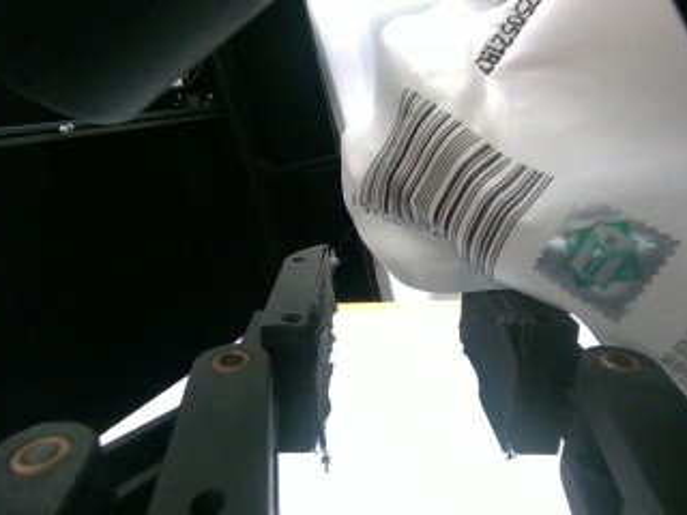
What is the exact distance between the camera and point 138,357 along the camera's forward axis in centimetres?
114.5

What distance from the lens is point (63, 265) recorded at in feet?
3.368

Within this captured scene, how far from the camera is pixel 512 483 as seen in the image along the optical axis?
251mm

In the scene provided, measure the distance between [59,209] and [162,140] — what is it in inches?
12.04

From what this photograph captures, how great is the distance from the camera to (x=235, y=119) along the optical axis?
1296mm

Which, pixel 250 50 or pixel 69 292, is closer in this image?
pixel 69 292

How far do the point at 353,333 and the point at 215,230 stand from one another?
932 mm

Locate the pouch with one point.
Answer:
(593,162)

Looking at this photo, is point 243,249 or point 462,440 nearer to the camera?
point 462,440

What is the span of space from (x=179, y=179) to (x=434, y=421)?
3.593 ft

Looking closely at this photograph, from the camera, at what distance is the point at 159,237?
3.931 feet

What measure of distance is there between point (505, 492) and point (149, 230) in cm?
111.0

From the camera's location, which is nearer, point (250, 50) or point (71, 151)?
point (71, 151)

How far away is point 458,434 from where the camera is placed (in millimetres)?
299

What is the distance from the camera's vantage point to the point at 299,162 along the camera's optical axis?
4.481 feet

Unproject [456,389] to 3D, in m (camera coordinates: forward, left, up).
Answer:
(0.348, -0.085, -0.099)

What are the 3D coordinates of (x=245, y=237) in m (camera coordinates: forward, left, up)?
(1.406, 0.290, 0.061)

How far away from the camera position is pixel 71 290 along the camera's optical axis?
103.6cm
